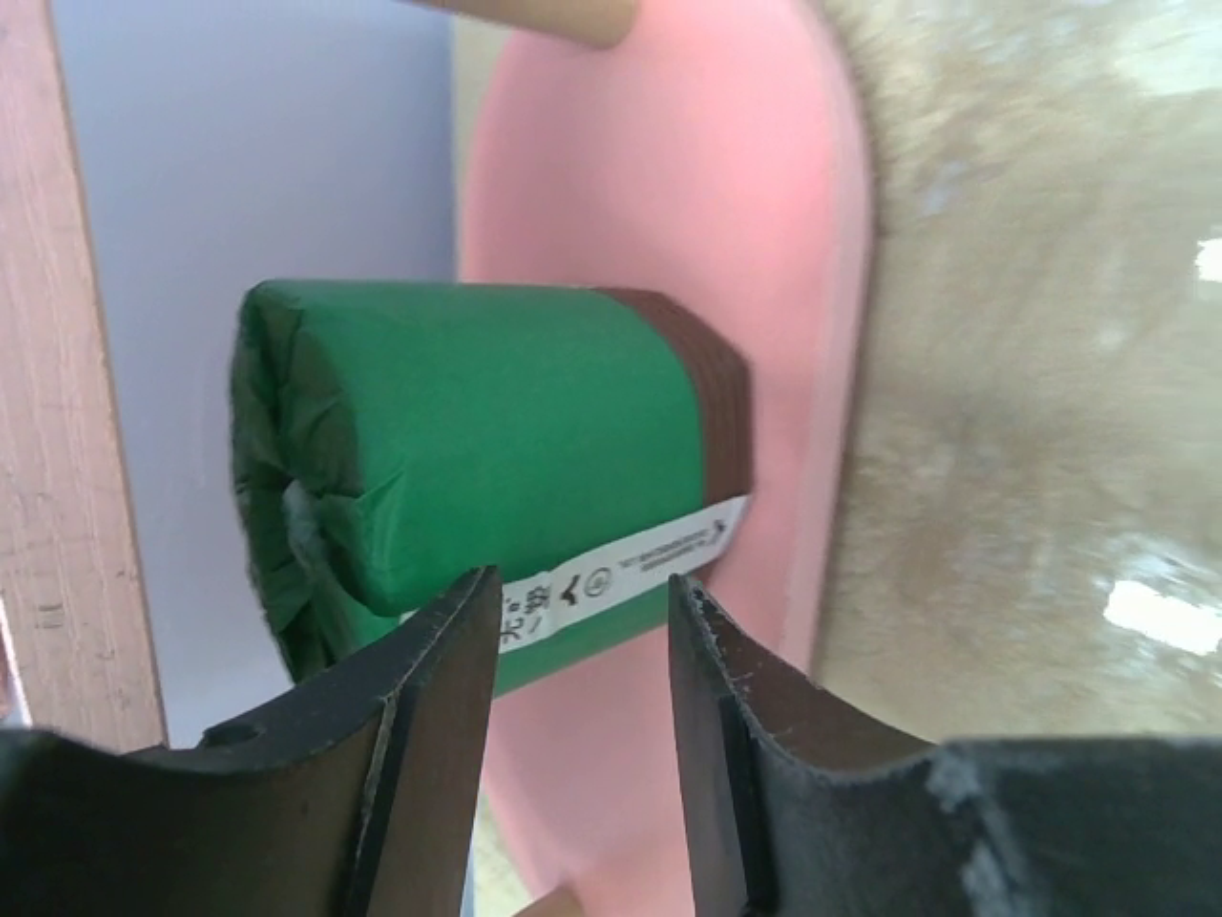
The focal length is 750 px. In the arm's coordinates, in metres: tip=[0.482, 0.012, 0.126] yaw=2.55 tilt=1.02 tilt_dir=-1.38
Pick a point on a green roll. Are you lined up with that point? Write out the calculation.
Green roll: pixel (478, 459)
Where the gripper would land if lowered straight down: (837, 512)
Error right in the image ~ -0.011 m
Error up in the image ~ 0.026 m
Image right, in the arm's axes = (cos(yaw), sin(yaw)) = (cos(2.55), sin(2.55)) = (-0.830, 0.558)
Image up, in the arm's axes = (-sin(yaw), cos(yaw)) = (-0.558, -0.830)
Move = error right * image right + error up * image up = -0.011 * (-0.830, 0.558) + 0.026 * (-0.558, -0.830) = (-0.005, -0.028) m
Goal = tip + move = (0.482, 0.012) + (-0.005, -0.028) = (0.477, -0.016) m
Length of the move = sqrt((-0.005)**2 + (-0.028)**2) = 0.028 m
Lined up (within 0.02 m)? 0.028 >= 0.02, so no
